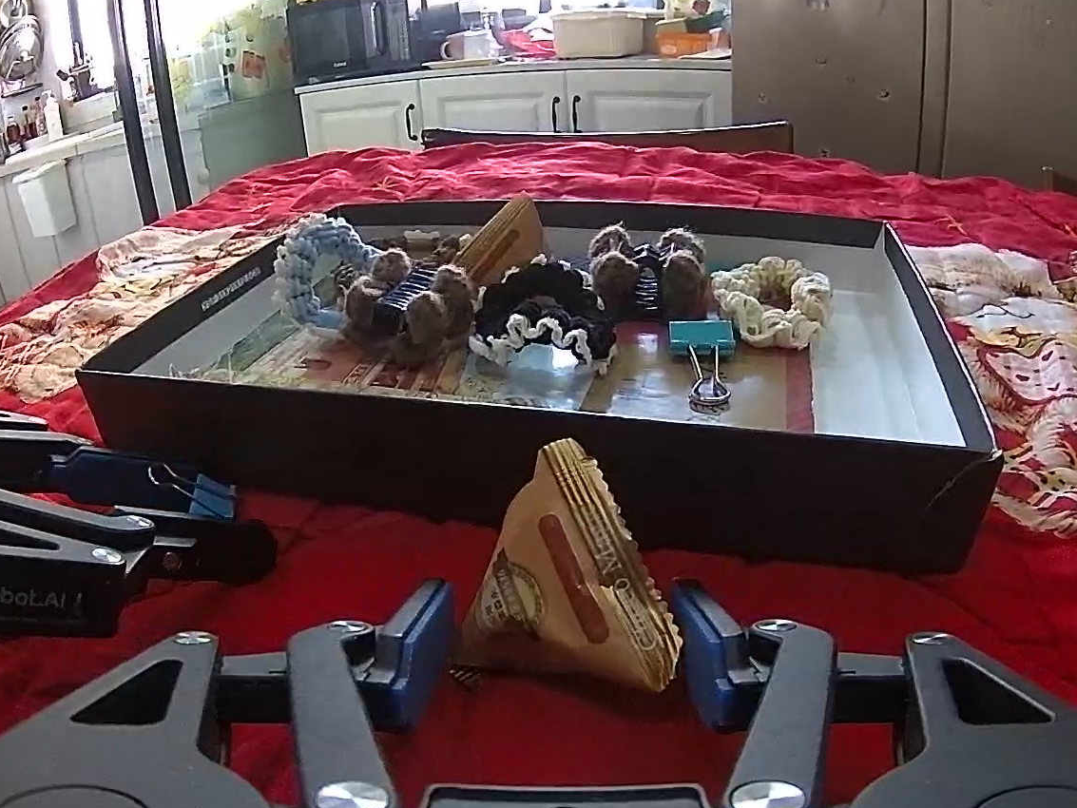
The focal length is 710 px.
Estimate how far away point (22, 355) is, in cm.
36.6
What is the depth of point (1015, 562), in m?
0.177
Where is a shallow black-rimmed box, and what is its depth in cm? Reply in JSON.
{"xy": [892, 481], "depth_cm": 16.6}
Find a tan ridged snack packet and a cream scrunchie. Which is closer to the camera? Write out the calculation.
Tan ridged snack packet: pixel (569, 597), depth ≈ 15.0 cm
Cream scrunchie: pixel (744, 288), depth ≈ 30.1 cm
Compare the depths: 15.0 < 30.1
Closer to the camera: tan ridged snack packet
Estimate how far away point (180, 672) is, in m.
0.075
